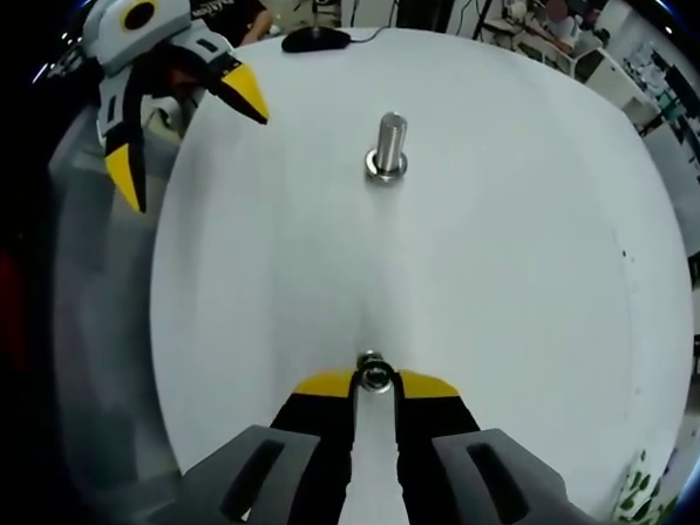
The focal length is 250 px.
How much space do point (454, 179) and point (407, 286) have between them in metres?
0.11

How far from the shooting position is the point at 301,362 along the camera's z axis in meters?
0.17

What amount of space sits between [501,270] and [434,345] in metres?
0.09

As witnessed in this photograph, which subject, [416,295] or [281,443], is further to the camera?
[416,295]

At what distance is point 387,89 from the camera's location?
248 millimetres

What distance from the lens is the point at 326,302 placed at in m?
0.18

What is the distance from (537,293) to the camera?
181 mm

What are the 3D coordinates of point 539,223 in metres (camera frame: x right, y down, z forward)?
(0.192, -0.041, 0.198)

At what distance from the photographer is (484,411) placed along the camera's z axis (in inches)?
6.19

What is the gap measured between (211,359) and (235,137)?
22.9 cm

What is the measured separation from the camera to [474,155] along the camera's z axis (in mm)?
219

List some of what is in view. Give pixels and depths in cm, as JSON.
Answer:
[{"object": "large silver threaded upright bolt", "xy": [388, 148], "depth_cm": 17.0}]

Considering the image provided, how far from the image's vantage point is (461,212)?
0.20 metres

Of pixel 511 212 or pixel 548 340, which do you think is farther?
pixel 511 212

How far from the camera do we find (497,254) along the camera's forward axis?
19.1 centimetres

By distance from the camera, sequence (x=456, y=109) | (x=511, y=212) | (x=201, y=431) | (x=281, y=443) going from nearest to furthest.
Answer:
(x=281, y=443) → (x=201, y=431) → (x=511, y=212) → (x=456, y=109)

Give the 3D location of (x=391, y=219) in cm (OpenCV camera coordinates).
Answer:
(3.4, -3.5, 20.1)

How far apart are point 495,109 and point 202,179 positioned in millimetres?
365
